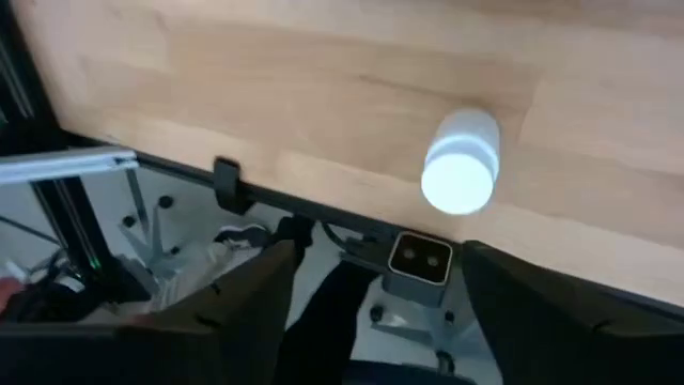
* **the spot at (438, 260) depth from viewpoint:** 26 centimetres
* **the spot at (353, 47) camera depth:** 23 centimetres
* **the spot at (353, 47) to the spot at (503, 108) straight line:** 11 centimetres
